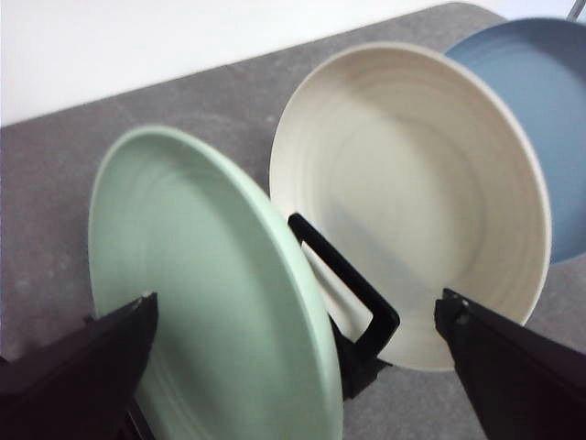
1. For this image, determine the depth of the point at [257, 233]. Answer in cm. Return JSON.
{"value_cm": 17.6}
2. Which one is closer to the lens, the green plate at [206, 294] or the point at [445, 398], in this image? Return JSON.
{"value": "green plate at [206, 294]"}
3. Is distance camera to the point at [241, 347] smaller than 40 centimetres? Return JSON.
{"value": true}
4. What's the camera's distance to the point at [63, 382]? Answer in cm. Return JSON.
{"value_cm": 8.6}
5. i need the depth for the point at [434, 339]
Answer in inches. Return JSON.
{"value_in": 10.4}
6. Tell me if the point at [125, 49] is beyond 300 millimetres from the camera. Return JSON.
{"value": true}
